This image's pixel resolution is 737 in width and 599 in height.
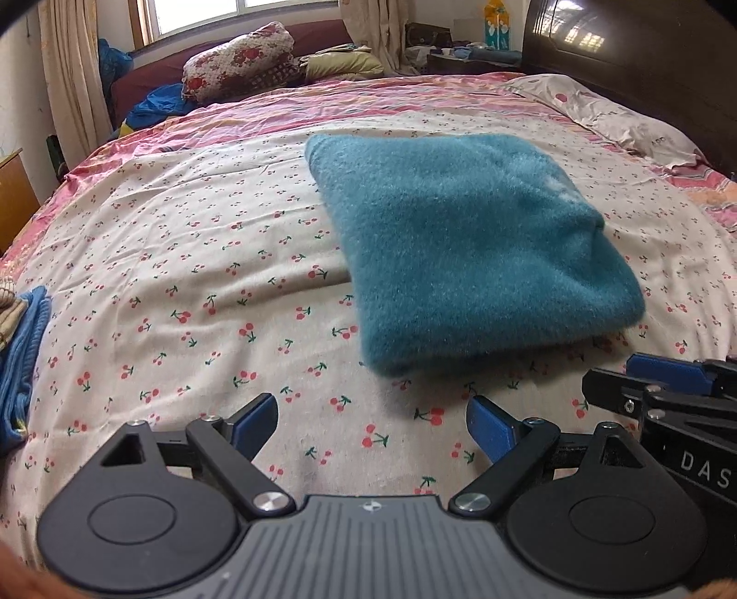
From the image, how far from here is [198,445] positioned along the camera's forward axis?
0.259 feet

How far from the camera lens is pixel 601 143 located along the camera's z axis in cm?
59.9

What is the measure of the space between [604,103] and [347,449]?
3.674 ft

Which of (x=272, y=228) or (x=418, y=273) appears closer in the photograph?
(x=418, y=273)

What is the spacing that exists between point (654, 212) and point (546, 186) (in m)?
0.324

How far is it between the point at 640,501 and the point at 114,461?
0.127 m

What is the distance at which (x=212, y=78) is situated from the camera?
1.199 metres

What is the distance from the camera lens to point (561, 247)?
8.41 inches

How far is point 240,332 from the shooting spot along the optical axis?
9.71 inches

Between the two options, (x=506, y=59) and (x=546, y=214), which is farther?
(x=506, y=59)

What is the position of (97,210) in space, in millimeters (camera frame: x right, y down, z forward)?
(-429, -173, 391)

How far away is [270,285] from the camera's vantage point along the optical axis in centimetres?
26.6

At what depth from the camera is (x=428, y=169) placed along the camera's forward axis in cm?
23.9

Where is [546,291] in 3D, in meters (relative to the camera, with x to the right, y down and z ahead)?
(0.103, -0.017, 0.184)

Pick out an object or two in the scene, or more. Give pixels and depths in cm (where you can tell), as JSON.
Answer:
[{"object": "cherry-print bedsheet", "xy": [207, 286], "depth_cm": 27.0}, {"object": "blue knit", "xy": [23, 360]}, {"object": "fluffy teal garment", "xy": [461, 258], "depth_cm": 19.8}]

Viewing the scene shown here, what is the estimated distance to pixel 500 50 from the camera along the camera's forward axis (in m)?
1.185

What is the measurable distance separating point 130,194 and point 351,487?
53.7cm

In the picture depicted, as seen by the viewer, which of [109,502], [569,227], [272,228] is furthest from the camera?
[272,228]
